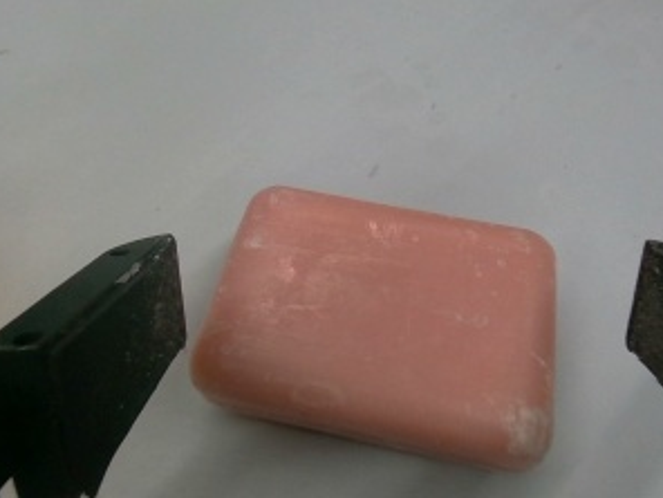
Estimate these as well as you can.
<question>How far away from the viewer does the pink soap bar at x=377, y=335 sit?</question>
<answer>Maybe 10.5 centimetres.</answer>
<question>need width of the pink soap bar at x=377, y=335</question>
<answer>Best guess: 7.4 centimetres.</answer>
